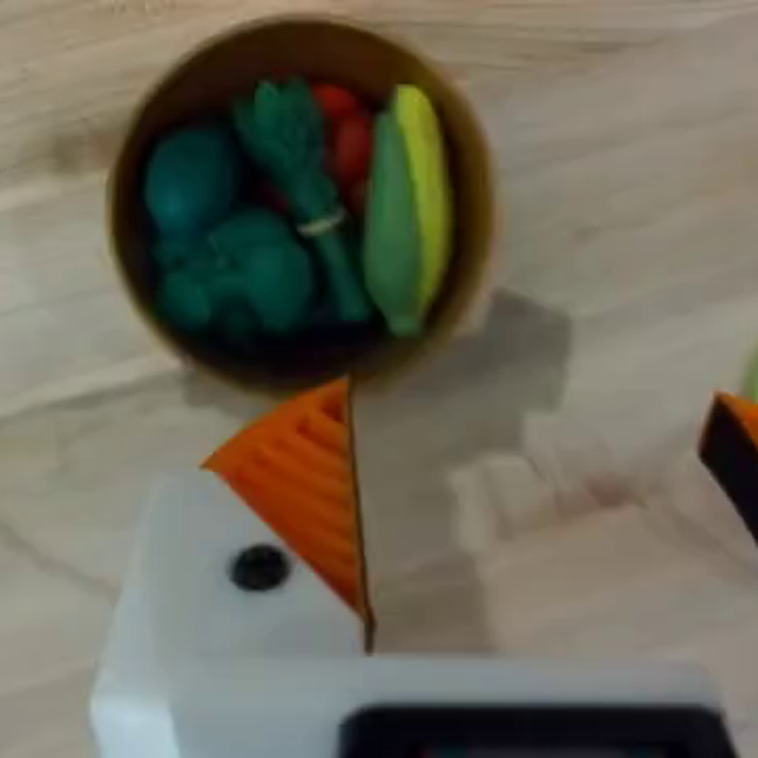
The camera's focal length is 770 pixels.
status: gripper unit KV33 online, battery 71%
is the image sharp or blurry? It's somewhat blurry, with soft edges and little fine detail.
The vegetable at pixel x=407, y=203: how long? About 9.6 centimetres
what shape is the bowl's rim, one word Round
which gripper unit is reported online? Gripper unit KV33 is online.
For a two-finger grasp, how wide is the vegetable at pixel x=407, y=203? About 3.3 centimetres
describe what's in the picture A white gripper with orange ridged fingertips is over a light wood-grain surface, near a brown bowl holding green, red and yellow items that look like toy vegetables.
